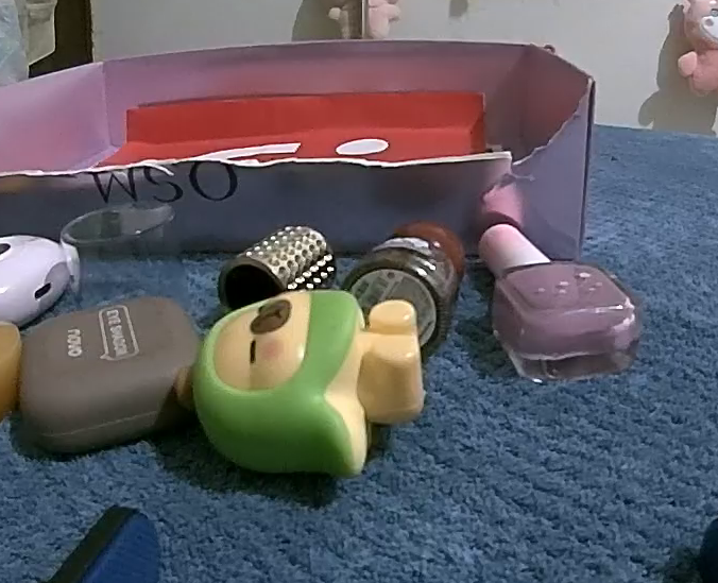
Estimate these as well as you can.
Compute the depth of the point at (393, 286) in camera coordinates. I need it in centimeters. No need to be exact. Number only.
17
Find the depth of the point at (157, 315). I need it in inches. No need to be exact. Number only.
7
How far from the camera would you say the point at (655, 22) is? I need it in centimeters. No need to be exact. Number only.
122
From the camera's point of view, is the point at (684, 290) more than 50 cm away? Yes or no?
no
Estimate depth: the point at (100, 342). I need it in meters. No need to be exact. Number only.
0.15
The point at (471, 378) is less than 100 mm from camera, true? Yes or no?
no
